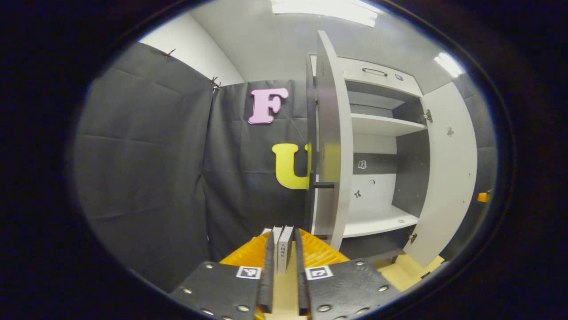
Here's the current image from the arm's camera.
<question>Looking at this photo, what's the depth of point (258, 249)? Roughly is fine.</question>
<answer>9 centimetres</answer>
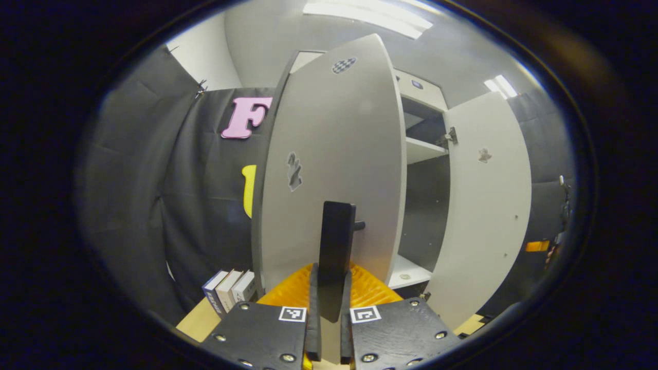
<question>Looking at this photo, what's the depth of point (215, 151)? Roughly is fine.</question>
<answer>34 centimetres</answer>
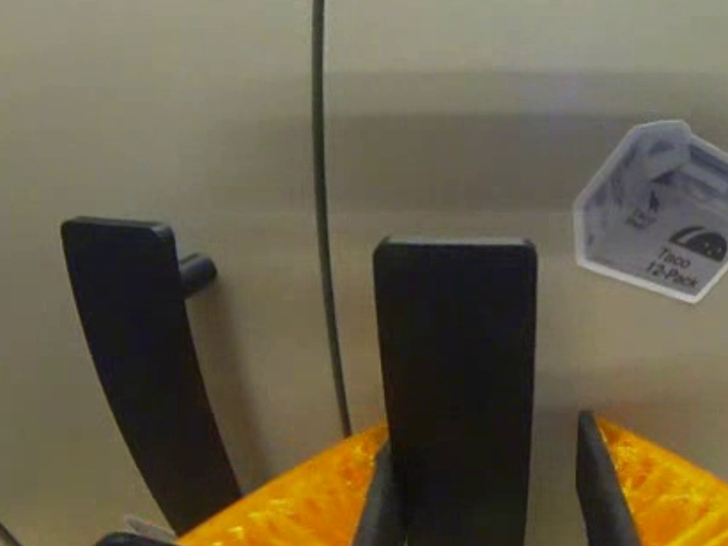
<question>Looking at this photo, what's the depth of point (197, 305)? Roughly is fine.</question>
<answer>15 centimetres</answer>
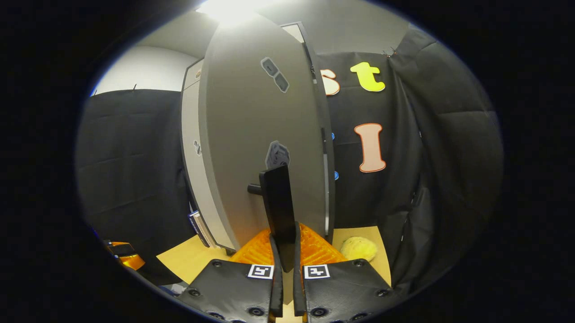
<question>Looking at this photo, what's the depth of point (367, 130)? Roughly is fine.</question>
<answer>73 centimetres</answer>
